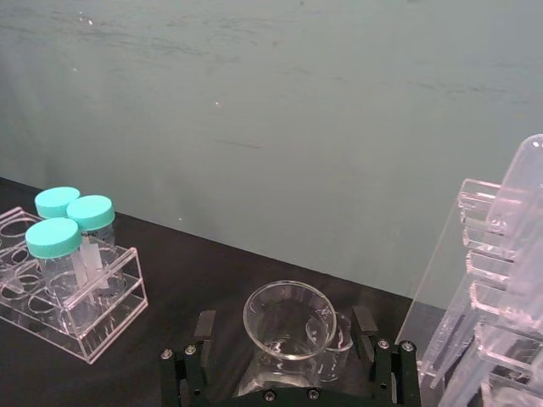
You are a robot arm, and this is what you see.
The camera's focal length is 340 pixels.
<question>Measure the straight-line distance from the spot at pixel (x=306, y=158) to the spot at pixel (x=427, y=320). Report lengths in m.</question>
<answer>About 0.501 m.</answer>
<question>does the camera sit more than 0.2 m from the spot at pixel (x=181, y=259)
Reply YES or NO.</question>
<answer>YES</answer>
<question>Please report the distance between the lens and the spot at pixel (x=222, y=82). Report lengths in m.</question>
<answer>The depth is 0.710 m.</answer>
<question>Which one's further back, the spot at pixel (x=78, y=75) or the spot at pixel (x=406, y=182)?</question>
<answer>The spot at pixel (x=78, y=75) is more distant.</answer>
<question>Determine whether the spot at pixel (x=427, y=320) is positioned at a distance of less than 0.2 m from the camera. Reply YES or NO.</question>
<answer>NO</answer>
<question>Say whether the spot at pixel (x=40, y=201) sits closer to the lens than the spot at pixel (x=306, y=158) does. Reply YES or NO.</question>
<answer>YES</answer>
